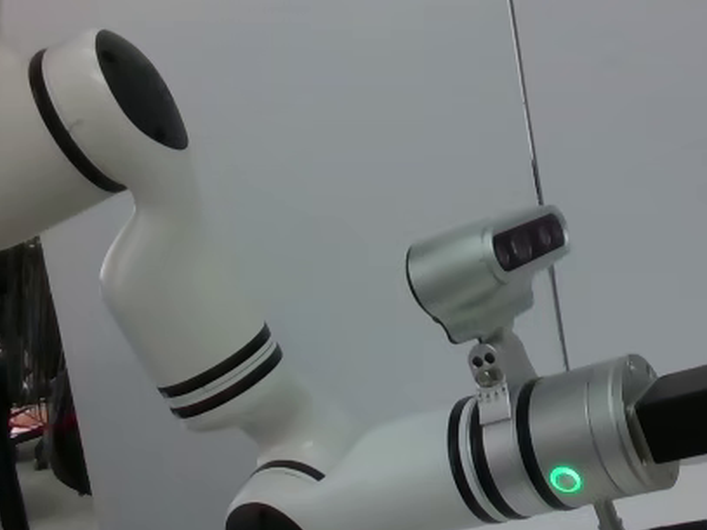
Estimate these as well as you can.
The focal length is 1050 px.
Straight-line distance, the surface at (x=676, y=23) to the surface at (x=230, y=13): 13.5 in.
Straight-line distance, the surface at (x=629, y=185) to the surface at (x=346, y=259): 9.1 in.
Straight-line distance, the surface at (x=555, y=504) to the surface at (x=374, y=346): 14.3 in.
The z-distance from the camera to the surface at (x=346, y=259) is 32.8 in.
Of the pair the surface at (x=230, y=13) and the surface at (x=555, y=504), the one farther out is the surface at (x=230, y=13).
The surface at (x=676, y=23) has a depth from the camera of 31.4 in.
From the viewpoint of this photo, the surface at (x=629, y=185) is 31.9 in away.
